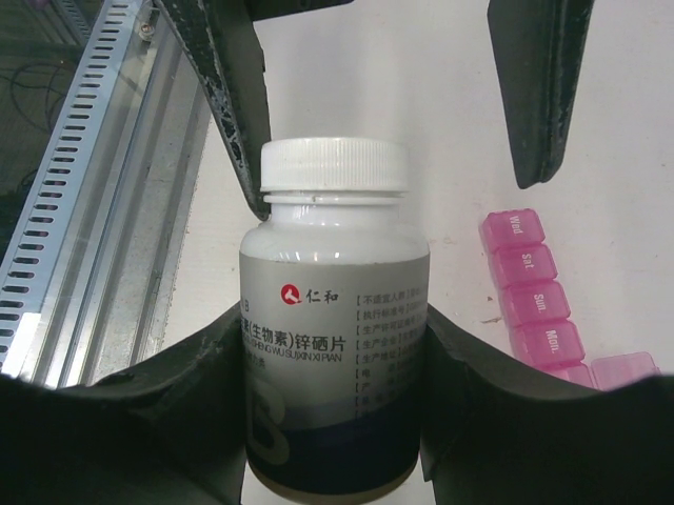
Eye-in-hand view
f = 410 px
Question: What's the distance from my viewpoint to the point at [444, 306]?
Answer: 11.8 in

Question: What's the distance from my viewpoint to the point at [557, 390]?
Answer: 2.6 in

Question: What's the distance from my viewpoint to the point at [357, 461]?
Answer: 3.7 in

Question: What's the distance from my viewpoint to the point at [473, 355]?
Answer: 3.6 in

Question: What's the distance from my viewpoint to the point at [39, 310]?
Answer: 11.2 in

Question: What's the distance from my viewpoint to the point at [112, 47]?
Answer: 14.7 in

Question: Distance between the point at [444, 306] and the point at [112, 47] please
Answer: 14.8 in

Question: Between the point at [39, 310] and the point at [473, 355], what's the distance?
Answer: 12.2 in

